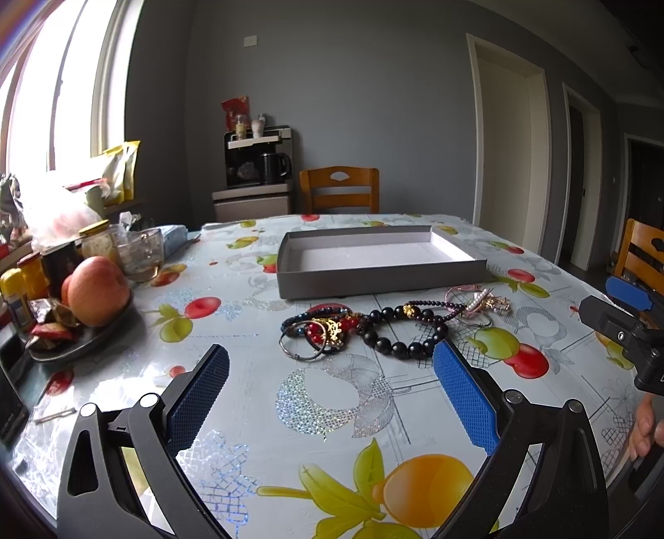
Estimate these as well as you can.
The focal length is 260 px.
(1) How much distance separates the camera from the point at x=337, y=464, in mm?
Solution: around 126 mm
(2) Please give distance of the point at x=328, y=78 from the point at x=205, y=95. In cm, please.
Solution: around 80.0 cm
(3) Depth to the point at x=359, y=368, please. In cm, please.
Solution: around 20.8 cm
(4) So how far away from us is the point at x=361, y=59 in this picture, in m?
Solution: around 1.192 m
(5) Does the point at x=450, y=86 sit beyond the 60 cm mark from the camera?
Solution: yes
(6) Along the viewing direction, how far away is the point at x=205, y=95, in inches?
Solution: around 47.1 in
